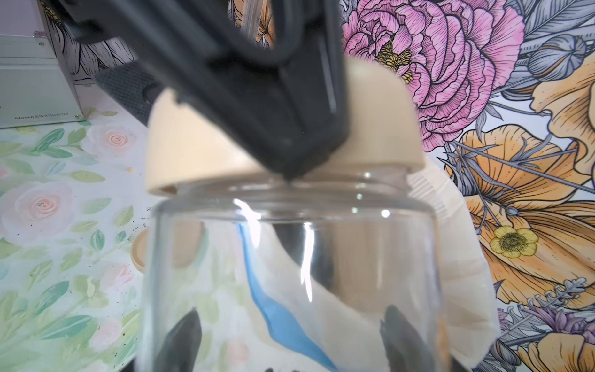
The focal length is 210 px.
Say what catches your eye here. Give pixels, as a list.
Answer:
- jar (289, 275)

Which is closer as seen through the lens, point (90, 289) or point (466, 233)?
point (466, 233)

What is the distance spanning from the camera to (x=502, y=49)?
343mm

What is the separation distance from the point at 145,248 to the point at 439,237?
18.27 inches

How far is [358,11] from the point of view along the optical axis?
0.47 meters

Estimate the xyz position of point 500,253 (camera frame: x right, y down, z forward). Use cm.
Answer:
(38.4, 12.0, 41.5)

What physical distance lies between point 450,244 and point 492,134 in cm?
23.4

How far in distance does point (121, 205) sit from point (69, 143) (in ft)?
0.55

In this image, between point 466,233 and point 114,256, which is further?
point 114,256

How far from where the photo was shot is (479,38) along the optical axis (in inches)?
14.04

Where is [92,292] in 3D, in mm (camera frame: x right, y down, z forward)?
(-319, 154, 318)

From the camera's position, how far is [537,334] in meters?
0.41

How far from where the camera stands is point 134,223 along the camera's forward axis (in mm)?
388

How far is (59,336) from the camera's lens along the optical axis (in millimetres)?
282

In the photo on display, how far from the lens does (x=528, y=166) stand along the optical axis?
0.36 m

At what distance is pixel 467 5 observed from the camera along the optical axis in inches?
14.01

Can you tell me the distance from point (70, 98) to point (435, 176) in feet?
2.16

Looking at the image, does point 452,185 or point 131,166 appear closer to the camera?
point 452,185
